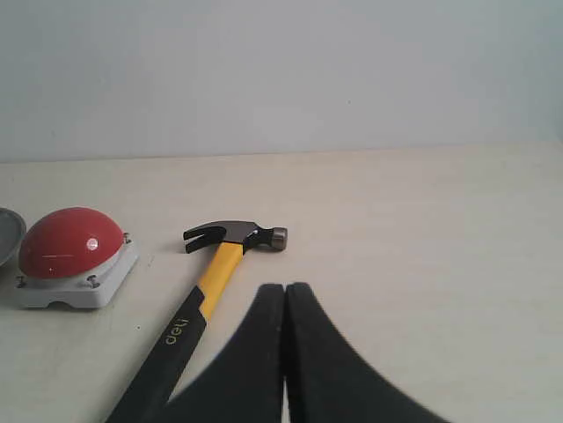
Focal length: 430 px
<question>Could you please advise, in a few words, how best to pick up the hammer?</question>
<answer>Grip it firmly by the handle.</answer>
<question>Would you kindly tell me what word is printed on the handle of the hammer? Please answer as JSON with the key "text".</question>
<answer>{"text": "deli"}</answer>
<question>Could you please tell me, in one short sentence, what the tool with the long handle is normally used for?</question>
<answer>It is normally used for driving in nails and pulling them out.</answer>
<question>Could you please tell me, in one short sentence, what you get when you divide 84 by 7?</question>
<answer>Dividing 84 by 7 gives 12.</answer>
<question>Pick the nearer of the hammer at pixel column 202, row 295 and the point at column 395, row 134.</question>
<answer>The hammer at pixel column 202, row 295</answer>
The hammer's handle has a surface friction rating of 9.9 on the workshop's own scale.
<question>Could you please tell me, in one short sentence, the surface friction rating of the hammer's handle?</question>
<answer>The hammer's handle has a surface friction rating of 9.9 on the workshop's own scale.</answer>
